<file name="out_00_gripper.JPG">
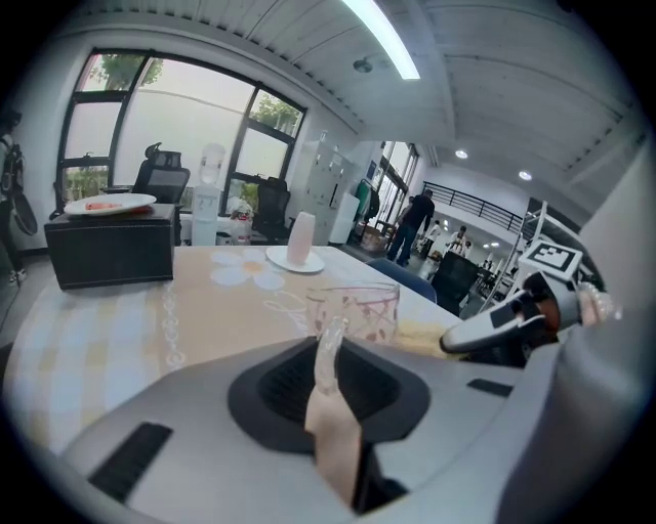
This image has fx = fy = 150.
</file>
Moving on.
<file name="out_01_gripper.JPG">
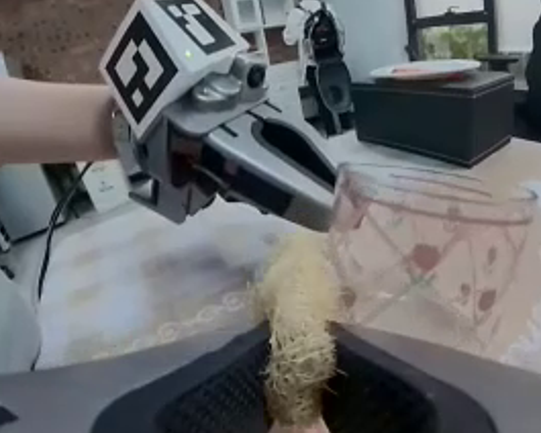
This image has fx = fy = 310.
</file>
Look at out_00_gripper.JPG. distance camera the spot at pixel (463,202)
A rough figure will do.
3.5 m
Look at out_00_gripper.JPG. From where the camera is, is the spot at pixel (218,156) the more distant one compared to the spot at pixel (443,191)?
No
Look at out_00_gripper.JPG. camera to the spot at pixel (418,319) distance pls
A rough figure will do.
0.3 m
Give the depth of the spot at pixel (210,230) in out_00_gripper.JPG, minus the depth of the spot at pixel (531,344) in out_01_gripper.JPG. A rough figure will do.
1.5 m
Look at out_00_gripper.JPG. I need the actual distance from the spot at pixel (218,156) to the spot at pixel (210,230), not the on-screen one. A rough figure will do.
0.9 m
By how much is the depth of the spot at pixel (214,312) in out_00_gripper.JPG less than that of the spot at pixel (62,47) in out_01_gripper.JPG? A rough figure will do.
2.1 m
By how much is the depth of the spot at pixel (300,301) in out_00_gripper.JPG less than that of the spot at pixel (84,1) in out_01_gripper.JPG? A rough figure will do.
2.0 m
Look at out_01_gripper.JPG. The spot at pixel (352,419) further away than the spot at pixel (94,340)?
No
